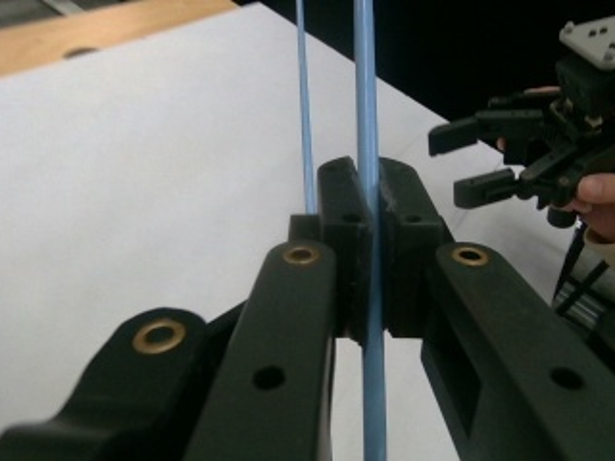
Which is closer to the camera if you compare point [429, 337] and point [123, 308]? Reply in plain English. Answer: Point [429, 337] is the nearer one.
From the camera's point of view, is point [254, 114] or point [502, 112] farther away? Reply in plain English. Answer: Point [254, 114].
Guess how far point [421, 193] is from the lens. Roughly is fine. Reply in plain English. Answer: Its depth is about 0.10 m.
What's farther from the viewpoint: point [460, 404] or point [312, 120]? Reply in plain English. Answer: Point [312, 120] is deeper.
